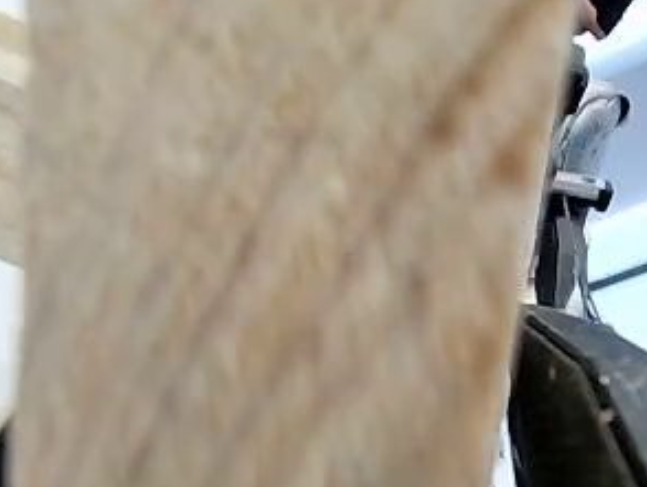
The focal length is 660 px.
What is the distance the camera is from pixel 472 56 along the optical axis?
2.33 inches

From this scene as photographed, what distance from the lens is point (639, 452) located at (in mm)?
58

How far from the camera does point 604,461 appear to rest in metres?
0.06

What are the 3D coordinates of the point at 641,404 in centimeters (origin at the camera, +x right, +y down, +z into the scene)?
(3.1, 1.6, 6.2)

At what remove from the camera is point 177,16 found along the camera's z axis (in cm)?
6.4

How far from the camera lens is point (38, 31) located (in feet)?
0.23

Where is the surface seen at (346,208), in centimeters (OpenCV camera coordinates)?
(0.2, -0.3, 5.9)

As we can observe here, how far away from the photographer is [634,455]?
58 mm

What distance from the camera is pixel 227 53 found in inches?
2.47

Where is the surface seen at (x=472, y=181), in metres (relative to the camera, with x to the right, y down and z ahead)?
(0.013, -0.005, 0.058)

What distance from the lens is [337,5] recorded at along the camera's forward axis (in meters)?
0.06

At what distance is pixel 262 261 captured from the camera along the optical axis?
0.06 m
